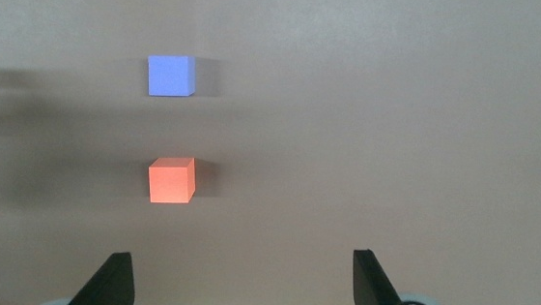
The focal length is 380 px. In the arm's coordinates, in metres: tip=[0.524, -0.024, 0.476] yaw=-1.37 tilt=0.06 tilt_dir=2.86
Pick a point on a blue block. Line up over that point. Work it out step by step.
Blue block: at (172, 73)
Spot straight below the gripper: (266, 109)
Gap right in the image ≈ -0.140 m
Gap up in the image ≈ 0.065 m
Image right, in the arm's axes = (cos(yaw), sin(yaw)) = (cos(-1.37), sin(-1.37)) = (0.199, -0.980)
Image up, in the arm's axes = (-sin(yaw), cos(yaw)) = (0.980, 0.199)
Move = gap right × image right + gap up × image up = -0.140 × (0.199, -0.980) + 0.065 × (0.980, 0.199) = (0.036, 0.150) m
Goal = tip + move = (0.524, -0.024) + (0.036, 0.150) = (0.560, 0.126) m
Distance to move = √(0.036² + 0.150²) = 0.154 m
Lined up to begin with (within 0.02 m)? 0.154 ≥ 0.02, so no
